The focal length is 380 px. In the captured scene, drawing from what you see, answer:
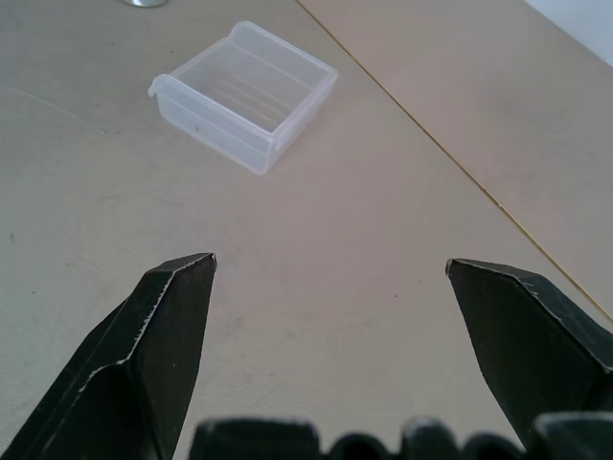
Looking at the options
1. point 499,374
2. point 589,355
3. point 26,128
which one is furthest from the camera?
point 26,128

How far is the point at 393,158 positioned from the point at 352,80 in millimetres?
104

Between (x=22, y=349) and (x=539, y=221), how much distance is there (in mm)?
380

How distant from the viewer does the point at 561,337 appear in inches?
2.54

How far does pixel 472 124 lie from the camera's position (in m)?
0.384

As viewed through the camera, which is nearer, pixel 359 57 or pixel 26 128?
pixel 26 128

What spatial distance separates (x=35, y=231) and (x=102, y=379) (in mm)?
202

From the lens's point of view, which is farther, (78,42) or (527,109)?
(527,109)

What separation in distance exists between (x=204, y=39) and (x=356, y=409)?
341mm

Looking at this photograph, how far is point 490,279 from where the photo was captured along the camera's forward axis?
8.4 centimetres

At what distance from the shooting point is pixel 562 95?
0.456m

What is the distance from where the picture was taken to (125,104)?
288 millimetres

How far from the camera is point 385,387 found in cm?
22.1

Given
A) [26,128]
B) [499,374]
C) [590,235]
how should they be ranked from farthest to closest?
[590,235] → [26,128] → [499,374]

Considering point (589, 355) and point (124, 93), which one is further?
point (124, 93)

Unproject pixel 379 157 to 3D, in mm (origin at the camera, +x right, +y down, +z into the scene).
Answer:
(66, -62, 329)

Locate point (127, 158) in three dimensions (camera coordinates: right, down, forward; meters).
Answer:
(-0.122, -0.050, 0.263)

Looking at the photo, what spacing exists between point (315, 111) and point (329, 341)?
0.206 meters

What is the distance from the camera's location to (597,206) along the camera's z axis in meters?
0.360

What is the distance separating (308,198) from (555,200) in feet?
0.778

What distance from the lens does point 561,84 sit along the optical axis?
1.539ft

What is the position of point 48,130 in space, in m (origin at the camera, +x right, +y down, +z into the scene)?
(-0.174, -0.067, 0.256)

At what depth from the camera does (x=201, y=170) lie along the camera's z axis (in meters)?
0.276
